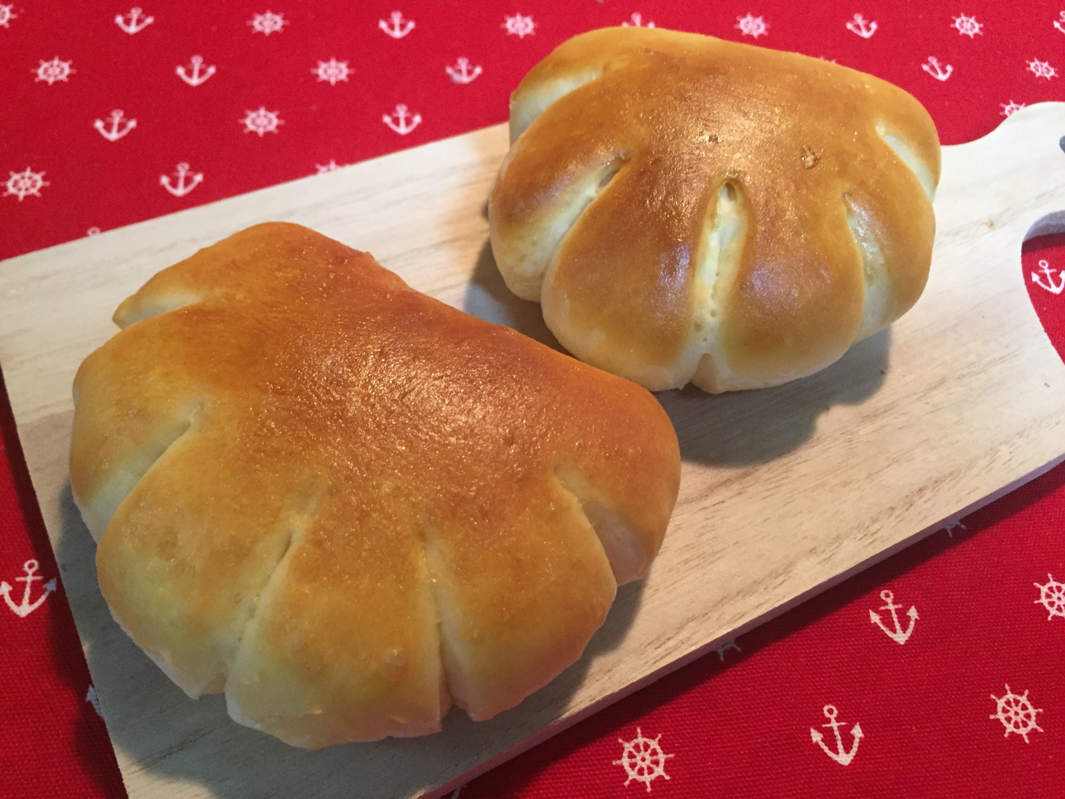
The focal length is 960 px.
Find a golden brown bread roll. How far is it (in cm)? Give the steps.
Pixel: (355, 492)
Endpoints: (74, 415), (645, 569)
Span in pixels = sqrt((645 - 74)^2 + (569 - 415)^2) = 591 px
Actual span ≈ 11.0 cm
Depth = focal length * actual span / span in pixels = 960 * 11.0 / 591 = 17.9 cm
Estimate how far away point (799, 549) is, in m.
0.224
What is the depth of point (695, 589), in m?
0.218
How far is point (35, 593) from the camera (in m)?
0.225
